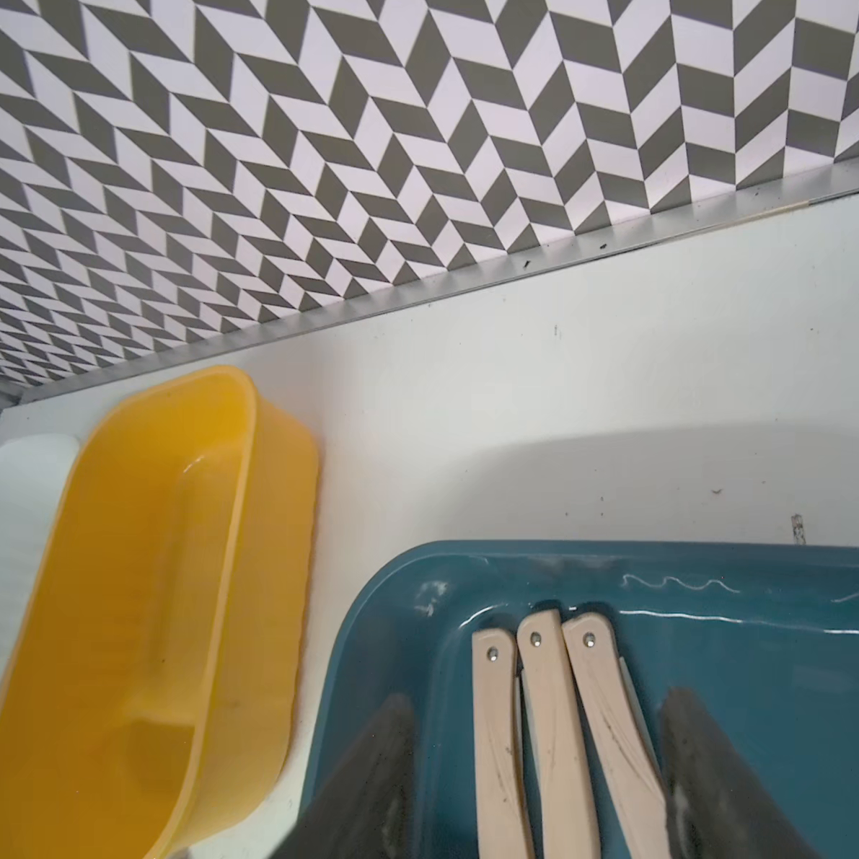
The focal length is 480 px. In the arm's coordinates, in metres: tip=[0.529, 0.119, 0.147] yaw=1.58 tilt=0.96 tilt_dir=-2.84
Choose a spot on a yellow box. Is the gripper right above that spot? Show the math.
Yellow box: at (298, 482)
Where the gripper would land: (613, 701)
Error right in the picture ≈ -0.175 m
Error up in the picture ≈ 0.106 m
Picture right, in the arm's axes = (cos(yaw), sin(yaw)) = (cos(1.58), sin(1.58)) = (-0.009, 1.000)
Picture up, in the arm's axes = (-sin(yaw), cos(yaw)) = (-1.000, -0.009)
Move = error right × picture right + error up × picture up = -0.175 × (-0.009, 1.000) + 0.106 × (-1.000, -0.009) = (-0.104, -0.176) m
Target = tip + move = (0.529, 0.119) + (-0.104, -0.176) = (0.425, -0.057) m
Length of the move = √((-0.104)² + (-0.176)²) = 0.204 m
Lined up (within 0.02 m)? 0.204 ≥ 0.02, so no
